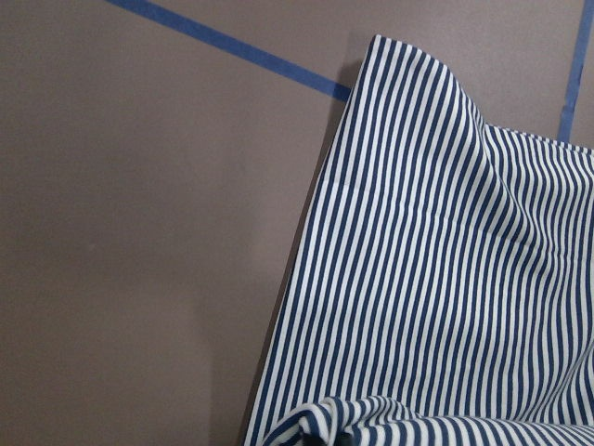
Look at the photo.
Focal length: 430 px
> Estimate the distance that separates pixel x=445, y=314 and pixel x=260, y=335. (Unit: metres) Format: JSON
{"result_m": 0.113}
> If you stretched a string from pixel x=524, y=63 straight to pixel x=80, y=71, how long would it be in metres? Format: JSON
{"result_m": 0.284}
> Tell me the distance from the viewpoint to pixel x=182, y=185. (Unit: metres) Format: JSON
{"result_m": 0.245}
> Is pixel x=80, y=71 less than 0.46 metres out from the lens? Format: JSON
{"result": true}
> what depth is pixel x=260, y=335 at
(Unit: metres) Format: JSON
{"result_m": 0.244}
